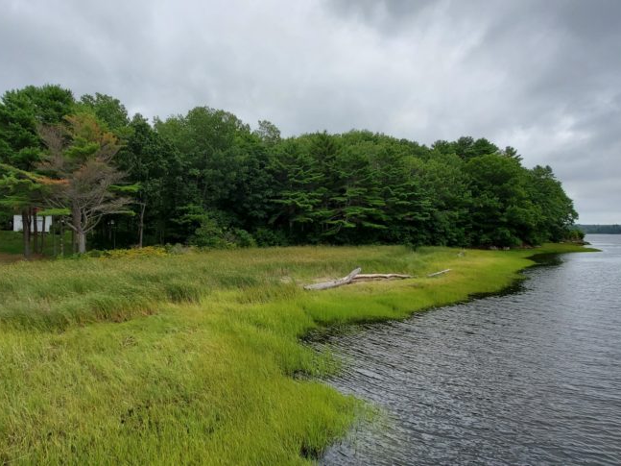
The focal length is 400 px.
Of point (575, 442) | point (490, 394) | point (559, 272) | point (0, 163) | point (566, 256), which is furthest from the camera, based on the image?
point (566, 256)

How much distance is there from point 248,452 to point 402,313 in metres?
10.2

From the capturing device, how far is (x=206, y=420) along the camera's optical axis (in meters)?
5.15

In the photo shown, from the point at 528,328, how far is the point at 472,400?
21.8 ft

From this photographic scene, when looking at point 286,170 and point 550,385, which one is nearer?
point 550,385

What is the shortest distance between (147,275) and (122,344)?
613cm

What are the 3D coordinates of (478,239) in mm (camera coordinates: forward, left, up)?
(51436, -20188, -810)

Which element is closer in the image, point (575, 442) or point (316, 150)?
point (575, 442)

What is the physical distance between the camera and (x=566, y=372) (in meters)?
8.94

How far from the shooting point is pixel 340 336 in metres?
10.8

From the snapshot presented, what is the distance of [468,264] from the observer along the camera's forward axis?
2891 cm

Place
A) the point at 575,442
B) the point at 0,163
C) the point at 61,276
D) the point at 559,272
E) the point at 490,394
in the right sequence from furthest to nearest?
the point at 559,272 → the point at 0,163 → the point at 61,276 → the point at 490,394 → the point at 575,442

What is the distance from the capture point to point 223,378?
21.2 ft

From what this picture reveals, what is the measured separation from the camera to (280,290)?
14.3 meters

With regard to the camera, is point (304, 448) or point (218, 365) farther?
point (218, 365)

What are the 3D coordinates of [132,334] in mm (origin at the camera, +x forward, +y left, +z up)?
(8326, 3927, -2237)

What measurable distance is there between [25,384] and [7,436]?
1.30m

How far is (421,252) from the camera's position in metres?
36.0

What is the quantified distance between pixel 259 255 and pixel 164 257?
6.12m

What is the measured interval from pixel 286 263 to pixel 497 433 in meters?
14.9

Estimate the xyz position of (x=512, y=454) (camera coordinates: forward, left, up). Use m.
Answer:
(5.59, -2.61, -2.92)

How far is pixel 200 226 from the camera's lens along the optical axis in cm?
3422

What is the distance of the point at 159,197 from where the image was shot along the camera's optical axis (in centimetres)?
3202
